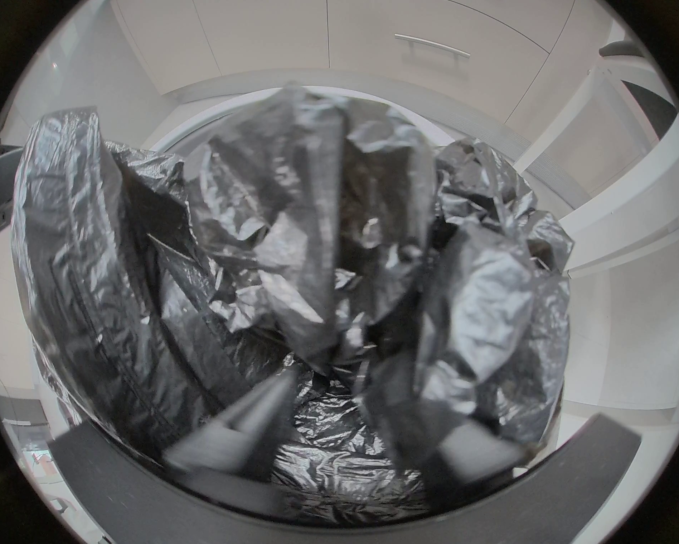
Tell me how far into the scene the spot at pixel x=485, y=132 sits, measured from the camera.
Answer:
The camera sees the spot at pixel x=485, y=132 at a depth of 35.4 centimeters.
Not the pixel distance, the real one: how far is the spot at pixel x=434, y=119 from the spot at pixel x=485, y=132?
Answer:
The spot at pixel x=485, y=132 lies at a distance from the spot at pixel x=434, y=119 of about 15.2 centimeters.
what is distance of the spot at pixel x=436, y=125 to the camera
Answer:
In this image, the depth of the spot at pixel x=436, y=125 is roughly 40.3 centimeters.
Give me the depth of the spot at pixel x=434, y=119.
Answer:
From the viewpoint of this photo, the spot at pixel x=434, y=119 is 40.3 centimeters away.
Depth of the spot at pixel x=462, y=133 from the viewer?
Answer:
The spot at pixel x=462, y=133 is at a depth of 39.9 centimeters.
